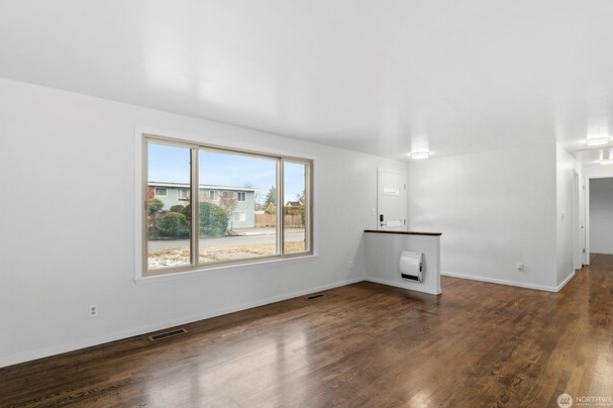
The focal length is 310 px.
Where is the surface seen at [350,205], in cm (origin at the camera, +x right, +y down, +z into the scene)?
(84, 3, 590)

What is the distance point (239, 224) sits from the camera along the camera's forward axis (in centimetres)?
442

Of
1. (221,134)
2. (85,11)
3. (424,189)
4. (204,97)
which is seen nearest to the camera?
(85,11)

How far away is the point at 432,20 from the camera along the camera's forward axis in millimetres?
1891

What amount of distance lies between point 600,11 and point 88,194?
4233 mm

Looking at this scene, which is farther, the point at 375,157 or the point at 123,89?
the point at 375,157

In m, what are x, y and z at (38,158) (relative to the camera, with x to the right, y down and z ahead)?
(-2.47, -0.43, 2.92)

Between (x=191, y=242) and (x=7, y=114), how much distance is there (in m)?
2.08

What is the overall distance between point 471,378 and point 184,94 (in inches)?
142

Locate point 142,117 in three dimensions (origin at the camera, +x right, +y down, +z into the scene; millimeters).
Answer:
(-1818, -960, 3495)

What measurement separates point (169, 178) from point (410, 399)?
10.8 ft

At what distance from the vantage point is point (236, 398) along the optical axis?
2280mm

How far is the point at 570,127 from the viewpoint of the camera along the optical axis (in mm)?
4182

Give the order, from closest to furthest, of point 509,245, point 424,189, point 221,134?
point 221,134 < point 509,245 < point 424,189

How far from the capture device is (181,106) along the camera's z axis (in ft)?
11.4

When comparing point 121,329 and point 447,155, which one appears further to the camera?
point 447,155

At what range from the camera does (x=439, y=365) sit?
2749 mm

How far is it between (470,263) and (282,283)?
12.6ft

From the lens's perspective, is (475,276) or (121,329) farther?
(475,276)

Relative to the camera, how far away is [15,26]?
78.3 inches

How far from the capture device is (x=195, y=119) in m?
3.88

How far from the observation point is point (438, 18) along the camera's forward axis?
1.87m

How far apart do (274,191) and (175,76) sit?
246 centimetres
